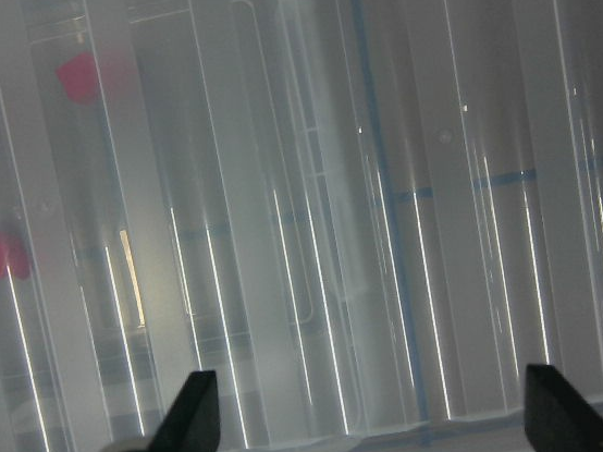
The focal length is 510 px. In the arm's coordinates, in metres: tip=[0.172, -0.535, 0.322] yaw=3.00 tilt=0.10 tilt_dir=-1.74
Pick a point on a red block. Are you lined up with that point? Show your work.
Red block: at (78, 76)
Where the gripper would land: (344, 254)
Error right in the picture ≈ -0.242 m
Error up in the picture ≈ 0.174 m
Picture right, in the arm's axes = (cos(yaw), sin(yaw)) = (cos(3.00), sin(3.00)) = (-0.990, 0.141)
Picture up, in the arm's axes = (-sin(yaw), cos(yaw)) = (-0.141, -0.990)
Move = error right * picture right + error up * picture up = -0.242 * (-0.990, 0.141) + 0.174 * (-0.141, -0.990) = (0.215, -0.206) m
New position = tip + move = (0.172, -0.535) + (0.215, -0.206) = (0.387, -0.741) m
Distance to move = sqrt(0.215^2 + (-0.206)^2) = 0.298 m
Lined up (within 0.02 m)? 0.298 >= 0.02, so no
